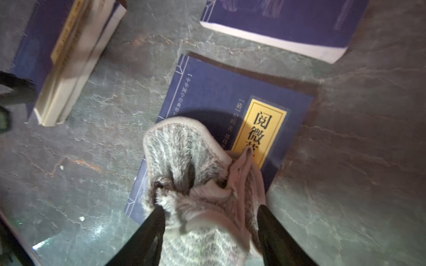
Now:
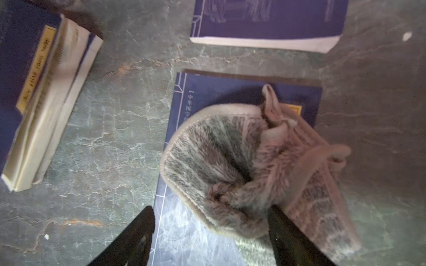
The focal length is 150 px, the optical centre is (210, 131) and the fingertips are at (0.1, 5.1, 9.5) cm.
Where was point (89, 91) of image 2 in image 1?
[108, 55]
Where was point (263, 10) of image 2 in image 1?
[275, 5]
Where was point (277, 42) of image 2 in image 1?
[281, 42]
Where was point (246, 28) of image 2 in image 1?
[254, 21]
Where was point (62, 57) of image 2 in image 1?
[88, 19]
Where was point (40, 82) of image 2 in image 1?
[69, 39]
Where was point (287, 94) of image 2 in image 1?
[278, 97]
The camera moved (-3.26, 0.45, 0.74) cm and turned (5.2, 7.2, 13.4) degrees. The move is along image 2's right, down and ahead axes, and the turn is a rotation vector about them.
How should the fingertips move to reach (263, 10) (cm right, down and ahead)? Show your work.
Same point in image 1: (275, 5)
Lens distortion: small
Corrected for the turn = (275, 5) rotated by (-5.2, -7.2, -13.4) degrees = (224, 22)
Shift in x = 224 - 263 = -39 px
Pixels from centre = 224 - 210 = 14 px
Depth = (focal length · move right - pixels from centre · move ahead) / shift = (150 · (-3.26) - 14 · 0.74) / (-39) = (-489 - 10.36) / (-39) = -499.36 / (-39) = 12.8 cm
Right of the camera ≈ 4.6 cm
Down from the camera ≈ -9.7 cm
Offset = (right, down, depth) - fingertips = (4.6, -9.7, 12.8) - (0.1, 5.1, 9.5) = (4.5, -14.8, 3.3) cm
Between the fingers? no
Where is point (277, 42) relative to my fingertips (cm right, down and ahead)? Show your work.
Same point in image 1: (281, 42)
Lens distortion: small
Corrected for the turn = (281, 42) rotated by (-5.2, -7.2, -13.4) degrees = (238, 52)
Shift in x = 238 - 277 = -39 px
Pixels from centre = 238 - 210 = 28 px
Depth = (focal length · move right - pixels from centre · move ahead) / shift = (150 · (-3.26) - 28 · 0.74) / (-39) = (-489 - 20.72) / (-39) = -509.72 / (-39) = 13.1 cm
Right of the camera ≈ 5.9 cm
Down from the camera ≈ -7.2 cm
Offset = (right, down, depth) - fingertips = (5.9, -7.2, 13.1) - (0.1, 5.1, 9.5) = (5.8, -12.3, 3.6) cm
Between the fingers? no
